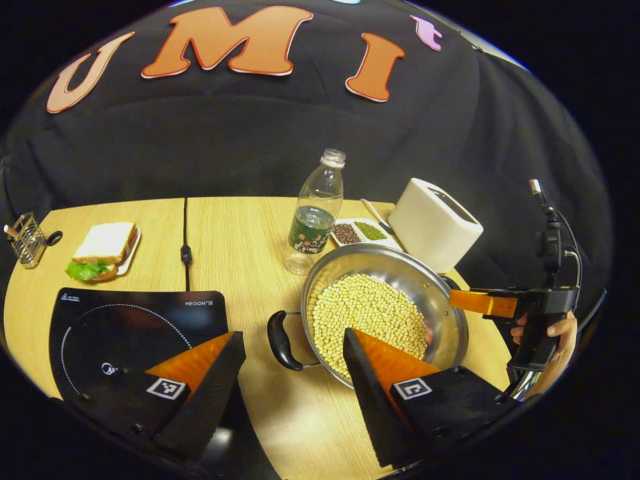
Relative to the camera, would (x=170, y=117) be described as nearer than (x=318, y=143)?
Yes

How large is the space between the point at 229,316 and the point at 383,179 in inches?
25.20

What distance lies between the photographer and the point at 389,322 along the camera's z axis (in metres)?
0.31

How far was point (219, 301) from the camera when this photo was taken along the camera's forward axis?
0.23 metres

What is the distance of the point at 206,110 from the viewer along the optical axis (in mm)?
337

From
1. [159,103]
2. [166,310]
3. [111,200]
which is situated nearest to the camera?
[166,310]

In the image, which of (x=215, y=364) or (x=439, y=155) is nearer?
(x=215, y=364)

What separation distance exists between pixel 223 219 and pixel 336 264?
28.0 cm

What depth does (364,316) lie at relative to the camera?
1.041 ft

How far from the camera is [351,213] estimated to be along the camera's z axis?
1.942ft

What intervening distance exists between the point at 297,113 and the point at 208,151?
0.797ft

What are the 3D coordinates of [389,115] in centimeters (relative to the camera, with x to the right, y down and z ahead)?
(21.0, -39.3, 48.0)

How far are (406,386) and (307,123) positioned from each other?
566mm

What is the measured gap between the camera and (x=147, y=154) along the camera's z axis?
34.3 cm

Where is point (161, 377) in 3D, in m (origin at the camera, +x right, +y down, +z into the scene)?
(-0.070, 0.075, 0.057)

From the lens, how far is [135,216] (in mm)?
360

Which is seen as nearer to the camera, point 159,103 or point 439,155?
point 159,103

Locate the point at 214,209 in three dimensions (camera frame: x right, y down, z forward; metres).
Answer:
(-0.250, -0.084, 0.458)

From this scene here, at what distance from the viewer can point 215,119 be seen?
0.37 metres

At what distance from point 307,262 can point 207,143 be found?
394mm

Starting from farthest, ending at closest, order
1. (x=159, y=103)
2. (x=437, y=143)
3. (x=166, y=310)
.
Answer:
(x=437, y=143), (x=159, y=103), (x=166, y=310)

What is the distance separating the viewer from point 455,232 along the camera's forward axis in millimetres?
366

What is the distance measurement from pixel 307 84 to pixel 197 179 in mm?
390
